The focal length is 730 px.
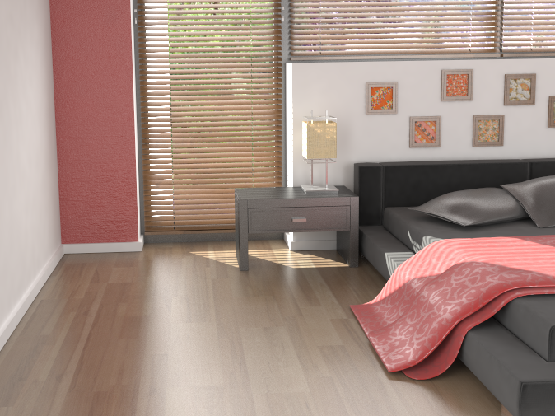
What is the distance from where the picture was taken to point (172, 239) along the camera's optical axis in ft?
16.3

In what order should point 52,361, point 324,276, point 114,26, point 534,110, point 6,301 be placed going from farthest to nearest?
point 534,110
point 114,26
point 324,276
point 6,301
point 52,361

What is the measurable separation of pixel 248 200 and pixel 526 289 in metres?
1.79

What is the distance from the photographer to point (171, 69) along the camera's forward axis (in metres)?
4.78

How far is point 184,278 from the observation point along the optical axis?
4150 mm

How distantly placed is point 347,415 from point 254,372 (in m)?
0.47

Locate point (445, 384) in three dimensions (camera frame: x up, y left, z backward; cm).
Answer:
(-65, -62, -282)

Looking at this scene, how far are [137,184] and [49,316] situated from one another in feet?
4.77

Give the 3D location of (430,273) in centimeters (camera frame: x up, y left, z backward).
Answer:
(-29, -69, -338)

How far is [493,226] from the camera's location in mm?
4039

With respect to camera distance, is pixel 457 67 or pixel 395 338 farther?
pixel 457 67

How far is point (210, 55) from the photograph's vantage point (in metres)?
4.73

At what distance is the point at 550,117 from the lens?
480 cm

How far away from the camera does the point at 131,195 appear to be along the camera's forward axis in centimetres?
467

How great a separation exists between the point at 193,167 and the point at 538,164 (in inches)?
86.0

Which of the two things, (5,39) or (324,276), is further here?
(324,276)

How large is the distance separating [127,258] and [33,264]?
0.81 m

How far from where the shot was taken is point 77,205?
4.64 m

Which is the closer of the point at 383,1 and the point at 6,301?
the point at 6,301

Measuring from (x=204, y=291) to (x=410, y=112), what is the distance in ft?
5.90

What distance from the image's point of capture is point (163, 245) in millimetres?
4903

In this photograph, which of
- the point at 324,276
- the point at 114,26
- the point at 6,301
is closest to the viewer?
the point at 6,301

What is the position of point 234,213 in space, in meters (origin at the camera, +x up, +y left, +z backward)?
(-0.04, 0.30, -5.02)
